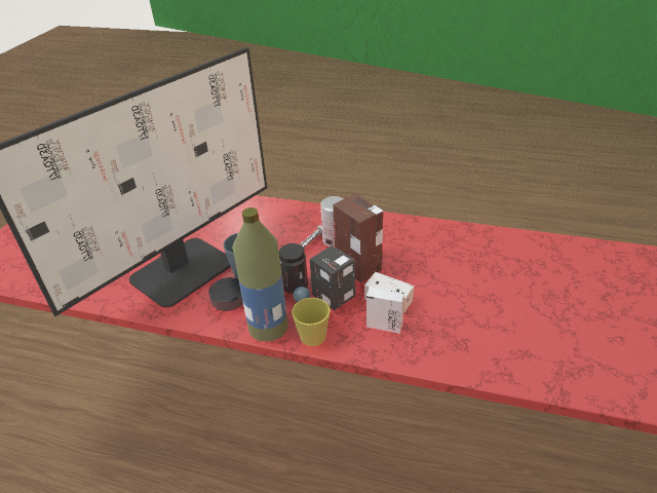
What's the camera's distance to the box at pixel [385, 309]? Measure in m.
1.16
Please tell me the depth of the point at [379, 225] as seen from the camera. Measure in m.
1.26
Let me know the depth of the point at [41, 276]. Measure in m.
1.09
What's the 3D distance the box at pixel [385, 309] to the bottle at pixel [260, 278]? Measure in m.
0.28
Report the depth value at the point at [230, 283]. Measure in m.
1.29
